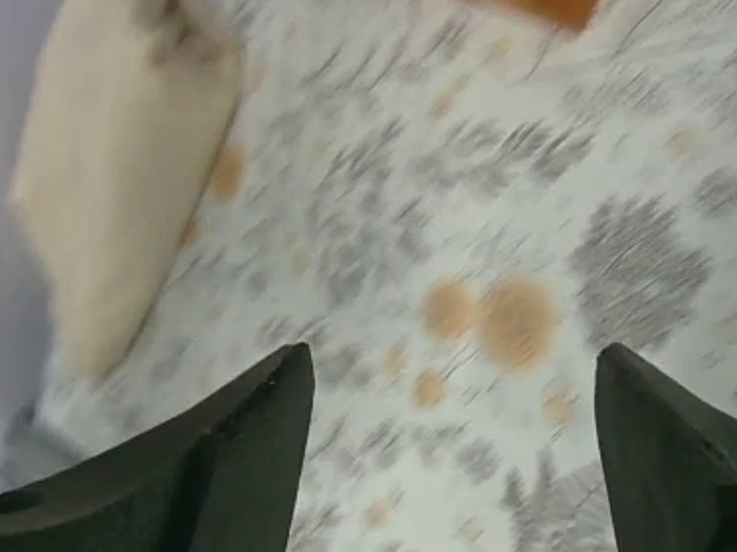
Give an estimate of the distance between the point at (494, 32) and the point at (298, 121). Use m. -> 0.151 metres
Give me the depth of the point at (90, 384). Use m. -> 0.639 metres
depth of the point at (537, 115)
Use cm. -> 33.1 centimetres
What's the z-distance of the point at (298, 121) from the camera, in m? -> 0.466 metres
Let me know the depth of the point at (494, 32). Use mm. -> 355 millimetres
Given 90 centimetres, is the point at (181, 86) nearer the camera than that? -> Yep
